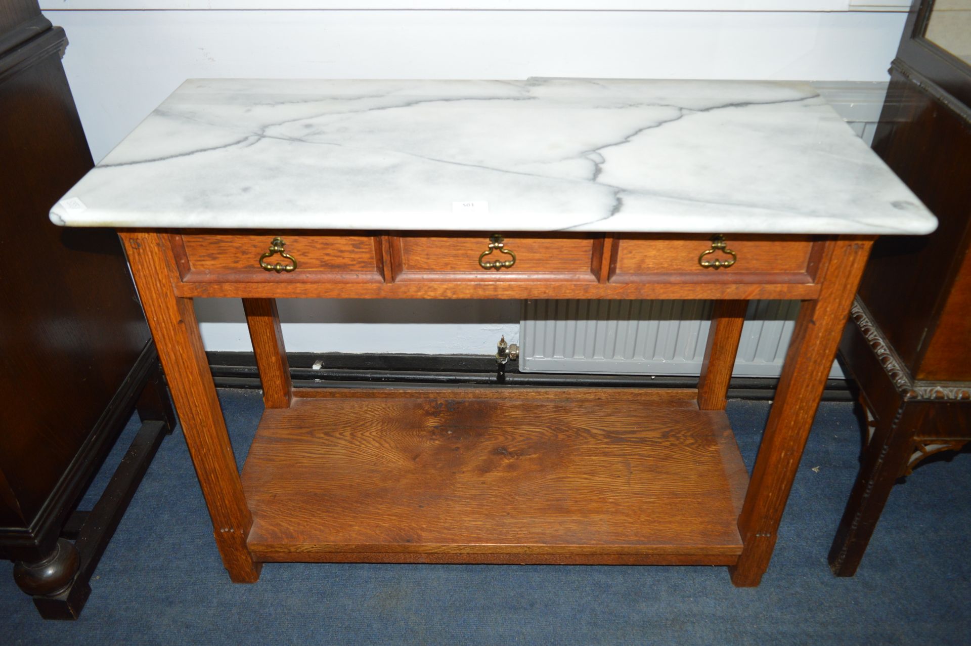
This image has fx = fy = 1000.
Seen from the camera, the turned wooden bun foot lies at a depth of 160 cm.
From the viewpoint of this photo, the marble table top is 137 cm away.
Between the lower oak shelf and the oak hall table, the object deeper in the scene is the lower oak shelf.
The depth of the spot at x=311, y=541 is 165 cm.
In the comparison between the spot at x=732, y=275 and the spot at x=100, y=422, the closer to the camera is the spot at x=732, y=275.
